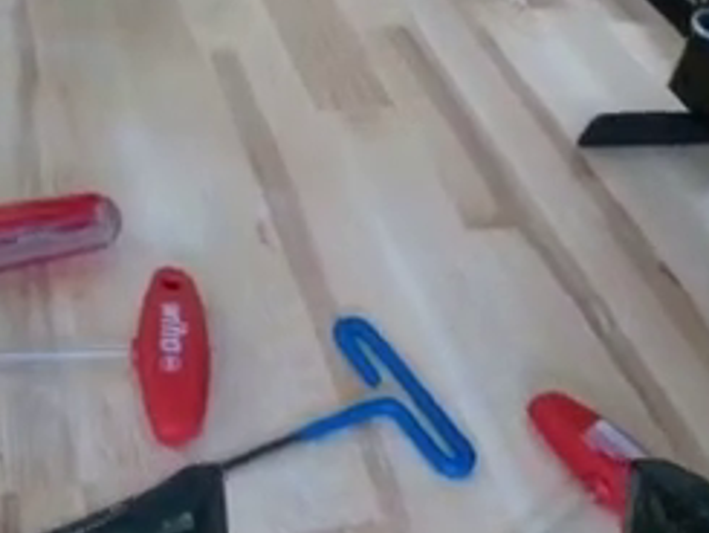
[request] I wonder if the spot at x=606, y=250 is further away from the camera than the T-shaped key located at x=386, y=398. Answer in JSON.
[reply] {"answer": true}
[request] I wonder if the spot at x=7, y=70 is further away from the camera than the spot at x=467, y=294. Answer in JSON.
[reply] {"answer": true}
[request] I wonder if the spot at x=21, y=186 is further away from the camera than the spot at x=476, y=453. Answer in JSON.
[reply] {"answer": true}
